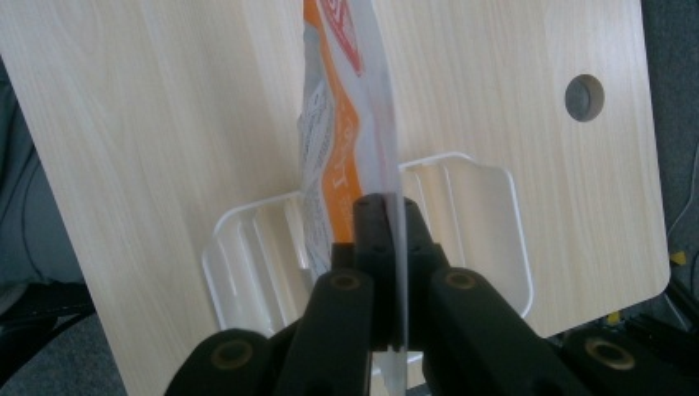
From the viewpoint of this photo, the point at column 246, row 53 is 12.3 inches away.
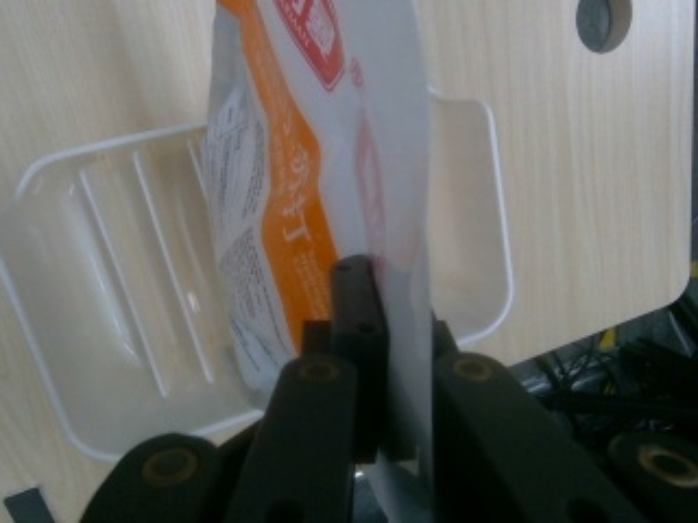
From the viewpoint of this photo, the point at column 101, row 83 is 10.1 inches away.
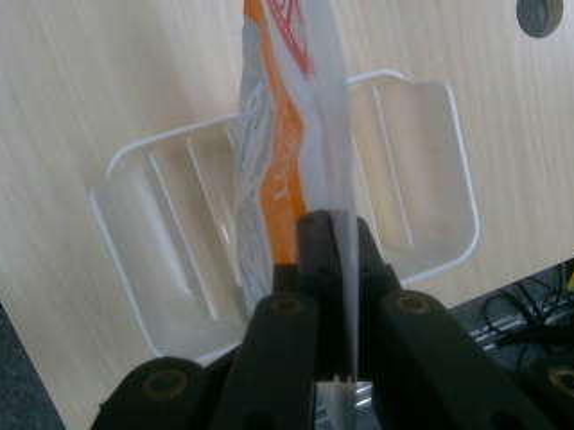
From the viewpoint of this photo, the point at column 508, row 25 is 13.8 inches away.
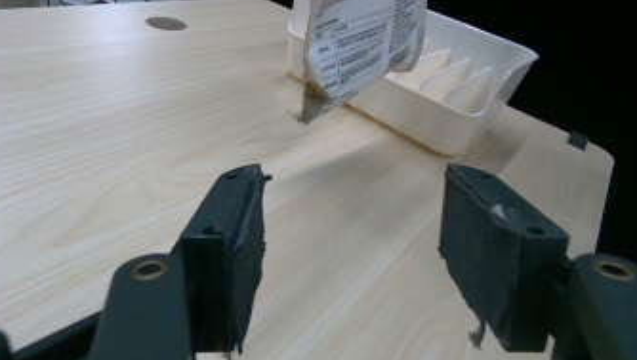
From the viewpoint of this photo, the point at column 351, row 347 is 8.2 inches away.
